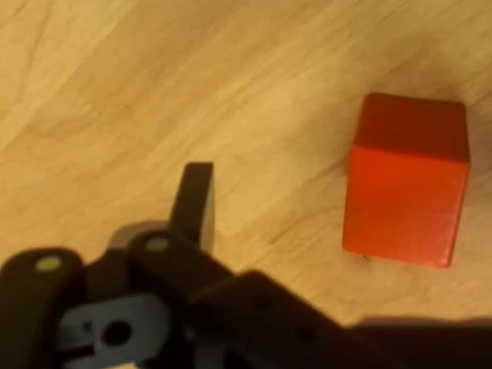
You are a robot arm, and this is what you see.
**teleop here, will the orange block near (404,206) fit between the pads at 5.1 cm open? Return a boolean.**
true

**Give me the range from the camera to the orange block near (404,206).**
about 0.151 m

